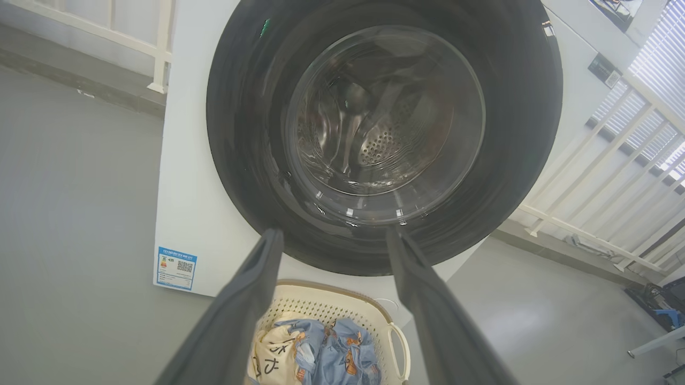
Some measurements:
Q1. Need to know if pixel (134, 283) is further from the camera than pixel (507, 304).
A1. no

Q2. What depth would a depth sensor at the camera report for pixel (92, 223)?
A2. 23.6 inches

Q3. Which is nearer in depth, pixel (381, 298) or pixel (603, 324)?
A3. pixel (381, 298)

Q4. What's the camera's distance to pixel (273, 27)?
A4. 11.4 inches

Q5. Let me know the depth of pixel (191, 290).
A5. 21.3 inches

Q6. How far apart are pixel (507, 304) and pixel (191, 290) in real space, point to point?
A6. 44.7 inches

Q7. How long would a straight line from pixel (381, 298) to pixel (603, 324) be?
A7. 55.9 inches

